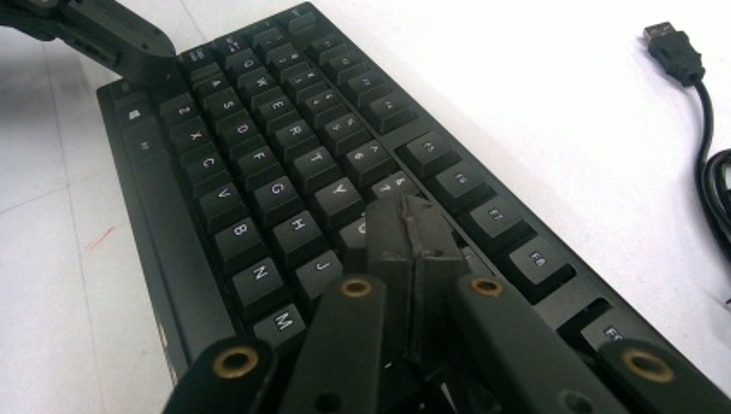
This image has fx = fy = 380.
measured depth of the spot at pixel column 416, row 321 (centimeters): 7.9
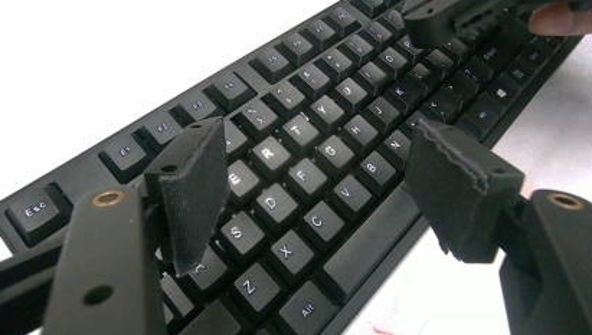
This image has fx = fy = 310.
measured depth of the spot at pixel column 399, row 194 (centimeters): 14.4
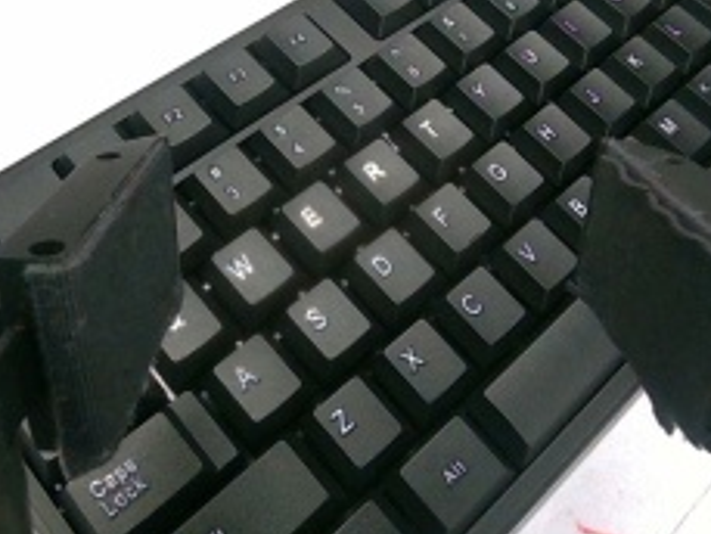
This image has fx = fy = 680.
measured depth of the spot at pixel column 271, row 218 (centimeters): 15.0
